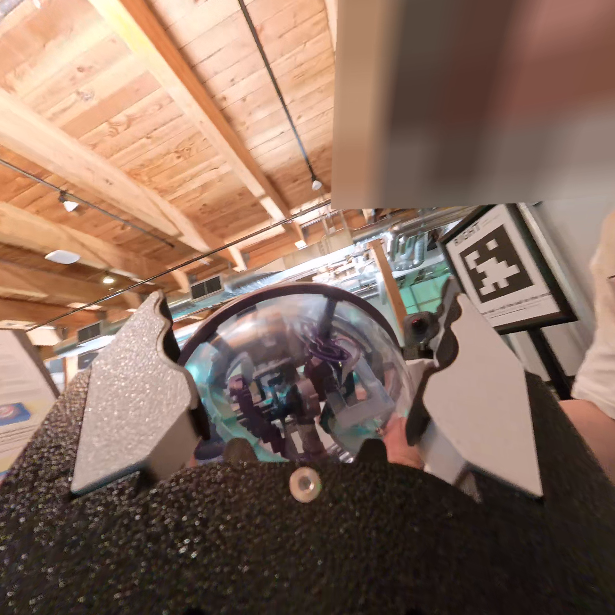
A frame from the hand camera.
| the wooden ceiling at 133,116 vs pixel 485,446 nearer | Pixel 485,446 |
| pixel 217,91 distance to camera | 2.27 meters |
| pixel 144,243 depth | 3.98 meters |
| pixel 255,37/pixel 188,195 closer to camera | Pixel 255,37 |
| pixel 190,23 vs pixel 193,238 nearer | Pixel 190,23 |
